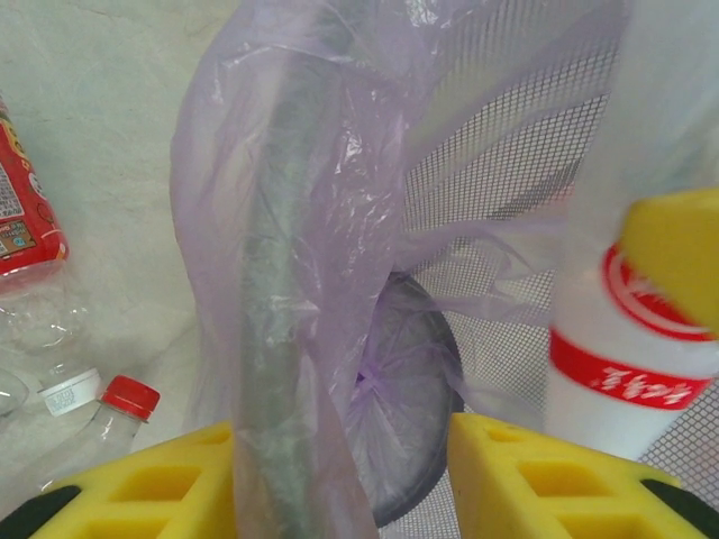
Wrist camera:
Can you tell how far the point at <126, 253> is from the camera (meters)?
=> 0.316 m.
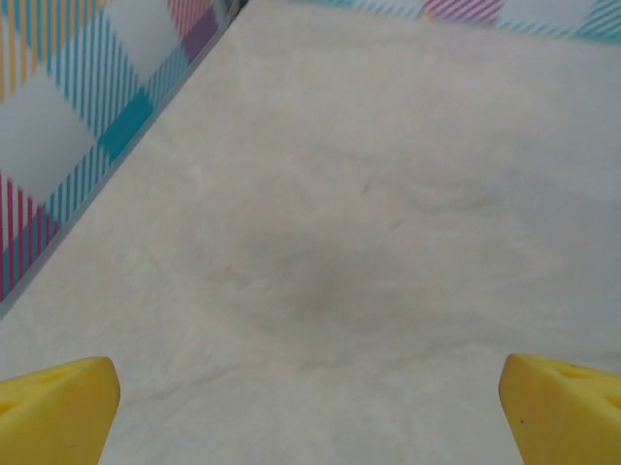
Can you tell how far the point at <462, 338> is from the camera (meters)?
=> 0.251 m.
